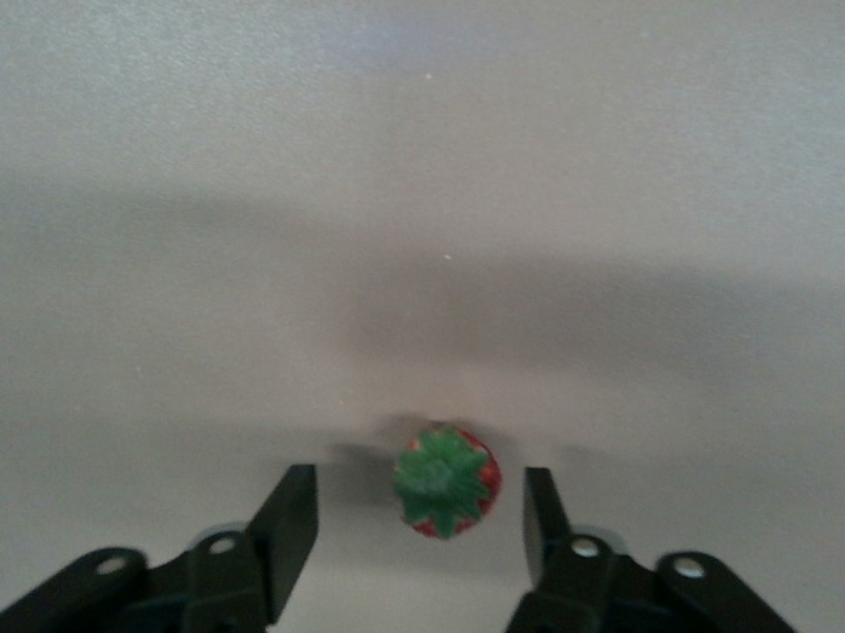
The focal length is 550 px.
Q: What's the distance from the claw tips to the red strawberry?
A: 1.1 centimeters.
